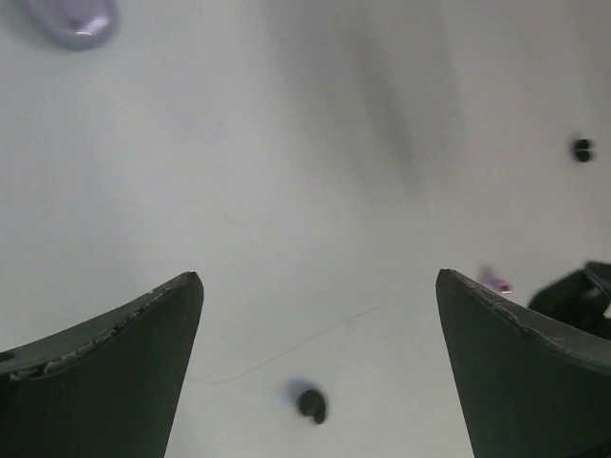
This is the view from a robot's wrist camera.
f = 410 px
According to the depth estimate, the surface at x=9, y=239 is 24.6 cm from the camera.
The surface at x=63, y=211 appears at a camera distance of 25.7 cm.
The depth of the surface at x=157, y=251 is 27.7 cm.
